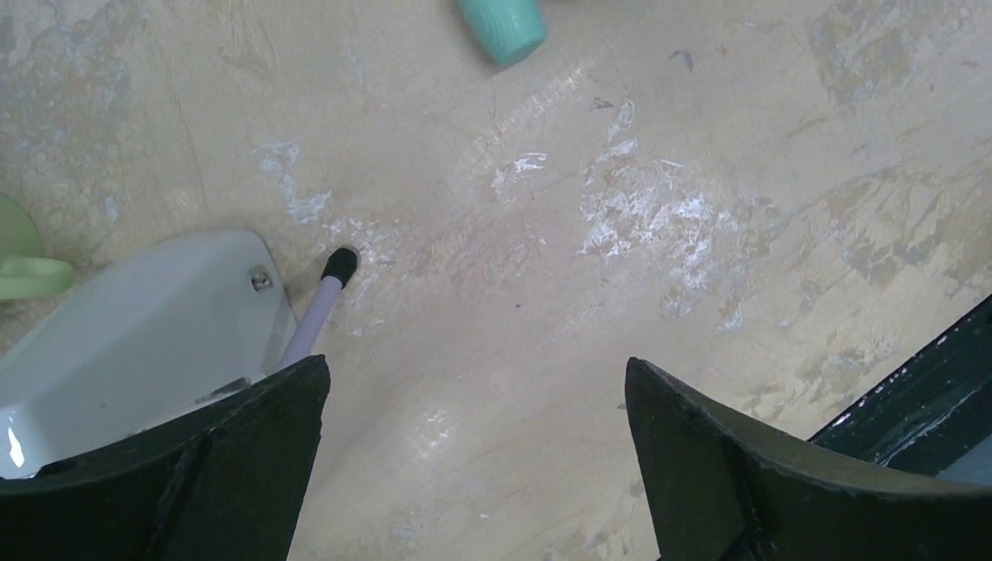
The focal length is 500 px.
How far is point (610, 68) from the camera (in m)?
0.358
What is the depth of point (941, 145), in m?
0.407
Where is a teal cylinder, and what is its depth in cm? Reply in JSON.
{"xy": [497, 32], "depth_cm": 30.8}
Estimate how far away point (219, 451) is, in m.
0.088
